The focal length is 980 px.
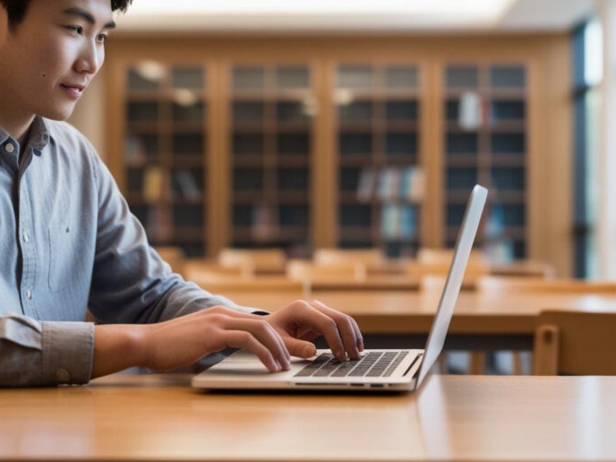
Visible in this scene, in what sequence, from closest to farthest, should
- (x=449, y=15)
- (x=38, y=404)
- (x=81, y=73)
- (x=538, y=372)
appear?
(x=38, y=404) < (x=81, y=73) < (x=538, y=372) < (x=449, y=15)

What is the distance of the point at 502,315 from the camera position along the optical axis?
2457 mm

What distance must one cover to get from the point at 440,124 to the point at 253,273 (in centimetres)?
365

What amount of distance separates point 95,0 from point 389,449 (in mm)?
796

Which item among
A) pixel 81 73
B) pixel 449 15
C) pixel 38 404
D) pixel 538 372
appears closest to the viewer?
pixel 38 404

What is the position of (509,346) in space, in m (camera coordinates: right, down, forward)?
(0.51, 0.29, 2.50)

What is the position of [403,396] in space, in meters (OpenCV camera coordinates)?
(0.10, 0.17, 1.05)

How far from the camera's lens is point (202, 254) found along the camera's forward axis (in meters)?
9.41

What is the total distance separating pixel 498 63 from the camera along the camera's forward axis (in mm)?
9148

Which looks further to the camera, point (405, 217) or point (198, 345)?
point (405, 217)

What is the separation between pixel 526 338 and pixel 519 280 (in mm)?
1382

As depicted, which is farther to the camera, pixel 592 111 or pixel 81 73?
pixel 592 111

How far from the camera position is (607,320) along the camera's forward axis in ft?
7.46

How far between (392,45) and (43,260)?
8.04 metres

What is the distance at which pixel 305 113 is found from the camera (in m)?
9.26

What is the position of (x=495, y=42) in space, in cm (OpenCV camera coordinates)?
(172, -173, 912)

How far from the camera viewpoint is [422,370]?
3.61 feet

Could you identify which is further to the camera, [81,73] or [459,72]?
[459,72]

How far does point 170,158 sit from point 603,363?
7.34 m

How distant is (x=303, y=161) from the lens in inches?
368

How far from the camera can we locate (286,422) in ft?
2.95

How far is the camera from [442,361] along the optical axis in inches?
141

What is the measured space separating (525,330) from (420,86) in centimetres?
692
